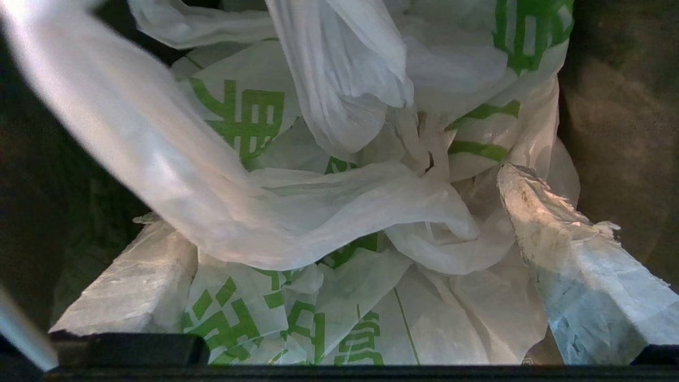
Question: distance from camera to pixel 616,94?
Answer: About 13.5 cm.

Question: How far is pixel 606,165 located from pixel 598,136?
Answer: About 1.3 cm.

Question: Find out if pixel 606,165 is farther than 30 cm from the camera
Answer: No.

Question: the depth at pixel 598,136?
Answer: About 14.7 cm.

